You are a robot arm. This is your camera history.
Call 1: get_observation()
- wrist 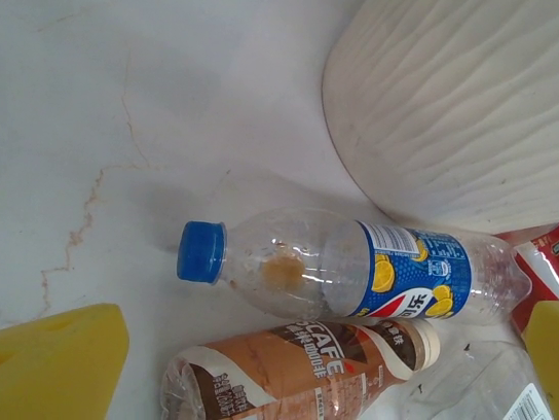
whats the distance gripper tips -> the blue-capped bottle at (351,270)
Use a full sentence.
The blue-capped bottle at (351,270) is located 4.9 inches from the end effector's fingertips.
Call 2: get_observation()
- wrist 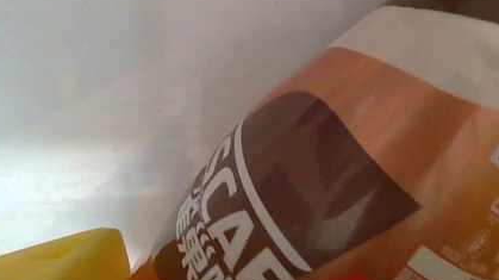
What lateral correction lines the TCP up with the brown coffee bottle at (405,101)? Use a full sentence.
The lateral offset of the brown coffee bottle at (405,101) from the gripper fingertips is 0.5 inches to the right.
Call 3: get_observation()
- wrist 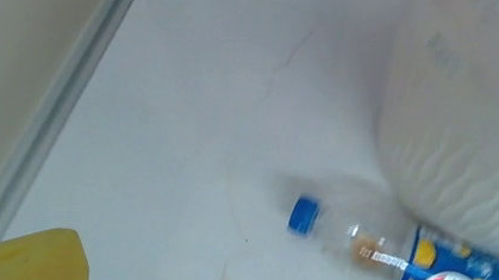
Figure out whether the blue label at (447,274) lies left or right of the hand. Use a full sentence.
To reach the blue label at (447,274), the hand has to go right.
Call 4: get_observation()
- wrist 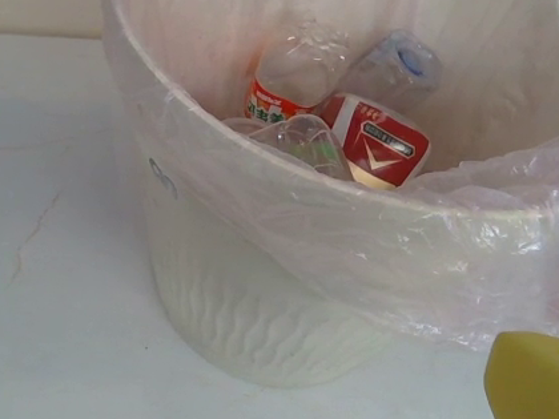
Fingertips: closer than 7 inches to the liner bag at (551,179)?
yes
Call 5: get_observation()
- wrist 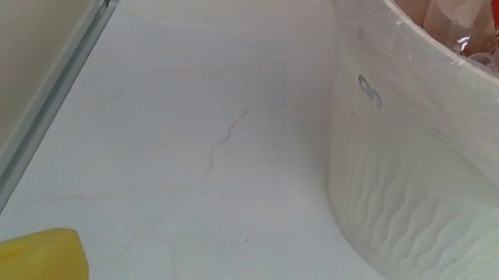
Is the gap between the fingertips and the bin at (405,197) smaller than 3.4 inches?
no
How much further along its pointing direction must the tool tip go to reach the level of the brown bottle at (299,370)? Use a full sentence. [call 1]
The gripper's remaining advance to be level with the brown bottle at (299,370) is 2.2 inches.
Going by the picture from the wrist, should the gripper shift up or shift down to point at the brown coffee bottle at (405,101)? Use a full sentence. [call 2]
To point right at the brown coffee bottle at (405,101), the image-frame shift for the gripper is up.
